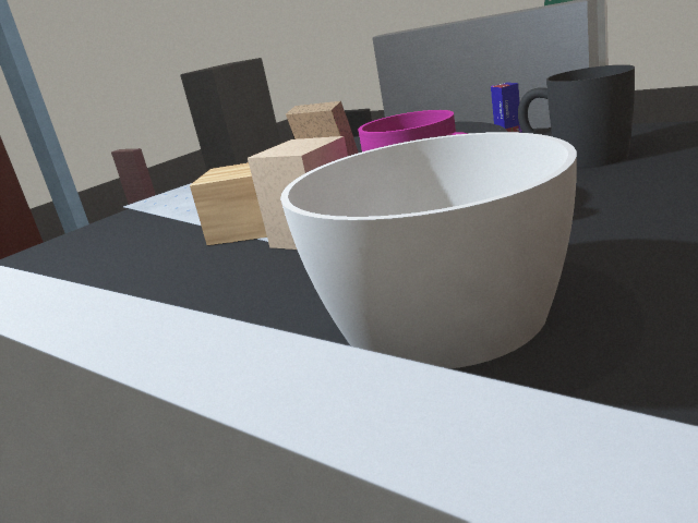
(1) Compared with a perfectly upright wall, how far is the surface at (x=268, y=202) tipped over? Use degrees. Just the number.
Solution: 0
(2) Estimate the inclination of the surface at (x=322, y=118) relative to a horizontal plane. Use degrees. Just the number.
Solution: 76
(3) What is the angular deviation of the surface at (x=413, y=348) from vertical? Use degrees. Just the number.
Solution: 17
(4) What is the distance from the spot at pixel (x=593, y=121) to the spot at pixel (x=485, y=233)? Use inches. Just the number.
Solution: 13.8
